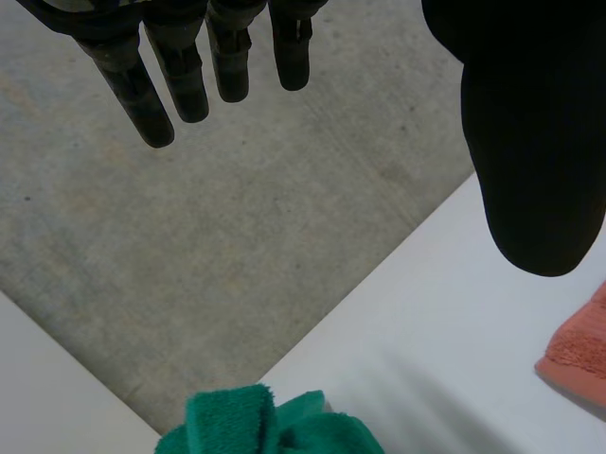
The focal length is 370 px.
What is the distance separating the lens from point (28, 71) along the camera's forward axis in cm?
56.0

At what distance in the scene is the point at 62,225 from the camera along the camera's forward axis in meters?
0.578

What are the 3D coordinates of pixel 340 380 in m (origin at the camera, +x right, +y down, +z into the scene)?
(0.044, 0.184, 0.453)

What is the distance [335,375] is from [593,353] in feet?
0.943

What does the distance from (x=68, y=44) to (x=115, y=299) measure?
0.404 meters

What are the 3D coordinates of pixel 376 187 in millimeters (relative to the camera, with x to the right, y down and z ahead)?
(130, -76, 669)

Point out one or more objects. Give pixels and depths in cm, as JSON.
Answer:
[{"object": "green cloth", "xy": [270, 427], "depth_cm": 24.7}, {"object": "orange towel", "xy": [579, 354], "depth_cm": 25.9}]

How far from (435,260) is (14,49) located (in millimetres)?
698

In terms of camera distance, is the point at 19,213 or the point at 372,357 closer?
the point at 372,357

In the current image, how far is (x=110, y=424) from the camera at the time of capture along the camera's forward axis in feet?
1.754

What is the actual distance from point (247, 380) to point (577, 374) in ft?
1.680

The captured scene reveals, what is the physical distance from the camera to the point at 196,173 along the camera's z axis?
61.1 centimetres

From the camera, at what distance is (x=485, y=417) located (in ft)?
0.897

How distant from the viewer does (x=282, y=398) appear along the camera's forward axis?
0.525 metres

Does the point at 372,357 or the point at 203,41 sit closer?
the point at 372,357

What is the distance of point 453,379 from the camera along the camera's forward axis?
1.067 ft

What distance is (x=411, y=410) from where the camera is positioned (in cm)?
33.2

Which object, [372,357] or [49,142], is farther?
[49,142]
